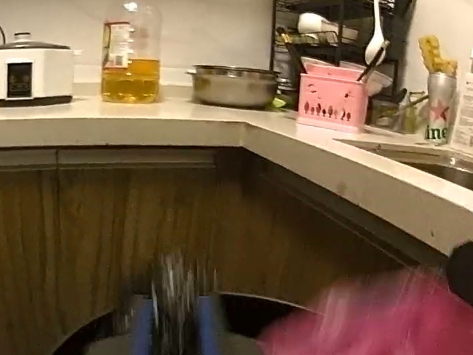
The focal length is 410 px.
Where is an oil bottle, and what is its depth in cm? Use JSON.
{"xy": [131, 44], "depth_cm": 95.8}
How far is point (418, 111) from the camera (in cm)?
89.9
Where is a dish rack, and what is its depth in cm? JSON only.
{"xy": [341, 17], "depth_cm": 90.1}
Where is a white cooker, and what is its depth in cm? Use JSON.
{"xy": [22, 69], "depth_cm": 81.9}
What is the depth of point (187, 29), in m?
1.198
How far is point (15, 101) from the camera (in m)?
0.834
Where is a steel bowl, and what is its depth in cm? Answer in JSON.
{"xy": [235, 83], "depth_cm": 104.2}
